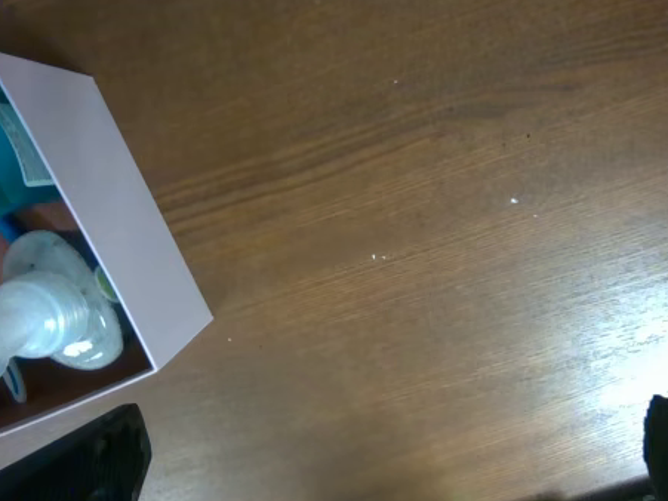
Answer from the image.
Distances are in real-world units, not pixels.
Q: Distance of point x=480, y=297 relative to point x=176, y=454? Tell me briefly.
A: Around 27.5 centimeters, point to point.
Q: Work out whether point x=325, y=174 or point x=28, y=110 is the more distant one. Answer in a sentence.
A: Point x=325, y=174 is more distant.
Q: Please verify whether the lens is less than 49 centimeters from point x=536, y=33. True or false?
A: True
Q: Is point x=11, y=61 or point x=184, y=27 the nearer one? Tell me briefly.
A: Point x=11, y=61, by the look of it.
